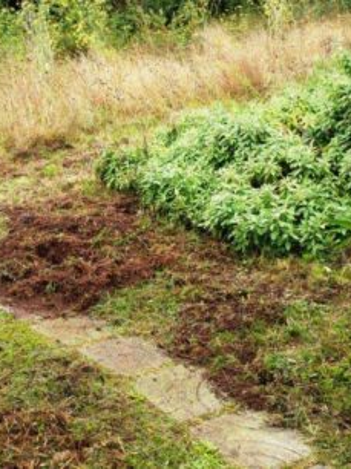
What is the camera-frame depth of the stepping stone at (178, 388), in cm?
291.0
